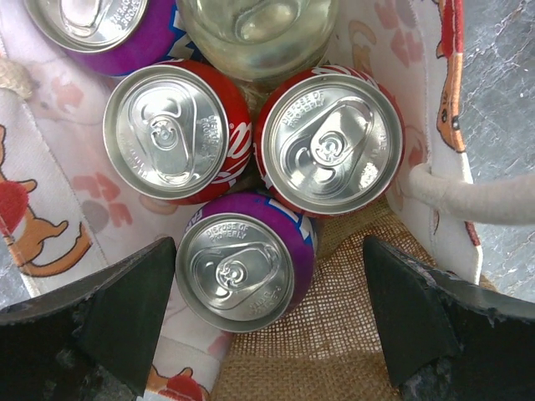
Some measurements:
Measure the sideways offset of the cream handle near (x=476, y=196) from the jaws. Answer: 6.2 cm right
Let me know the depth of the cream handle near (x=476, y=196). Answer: 9.5 cm
